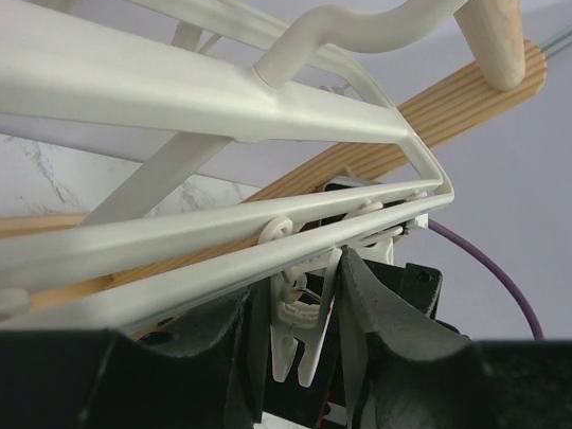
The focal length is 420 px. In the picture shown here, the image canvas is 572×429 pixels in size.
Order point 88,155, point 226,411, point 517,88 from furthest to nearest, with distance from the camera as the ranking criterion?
point 88,155
point 517,88
point 226,411

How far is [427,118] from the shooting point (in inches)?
13.40

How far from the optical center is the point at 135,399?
0.04 meters

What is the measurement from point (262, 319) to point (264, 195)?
1.073 feet

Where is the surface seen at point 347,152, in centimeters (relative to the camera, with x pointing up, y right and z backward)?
(5.8, 5.7, -38.0)

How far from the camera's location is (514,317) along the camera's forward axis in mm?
830

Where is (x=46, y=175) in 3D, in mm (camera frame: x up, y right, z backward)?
(57, -347, -614)

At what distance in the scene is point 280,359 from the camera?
146 millimetres

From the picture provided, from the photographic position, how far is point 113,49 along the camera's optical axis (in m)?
0.08

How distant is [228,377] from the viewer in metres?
0.07

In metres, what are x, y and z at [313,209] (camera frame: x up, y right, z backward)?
(0.002, 0.009, -0.135)

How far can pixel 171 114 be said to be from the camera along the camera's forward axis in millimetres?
92

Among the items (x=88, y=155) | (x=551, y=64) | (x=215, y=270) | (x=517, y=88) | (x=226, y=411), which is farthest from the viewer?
(x=551, y=64)

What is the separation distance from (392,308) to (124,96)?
7.1 centimetres

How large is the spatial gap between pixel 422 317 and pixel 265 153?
2.682ft

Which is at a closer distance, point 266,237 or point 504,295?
point 266,237

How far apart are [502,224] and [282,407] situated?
0.79m

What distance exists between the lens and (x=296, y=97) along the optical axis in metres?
0.13

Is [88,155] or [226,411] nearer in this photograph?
[226,411]

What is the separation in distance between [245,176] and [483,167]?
53.5cm

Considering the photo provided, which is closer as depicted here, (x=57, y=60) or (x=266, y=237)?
(x=57, y=60)

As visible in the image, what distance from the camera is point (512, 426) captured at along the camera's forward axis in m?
0.03

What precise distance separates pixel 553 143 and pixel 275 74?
90.2 cm
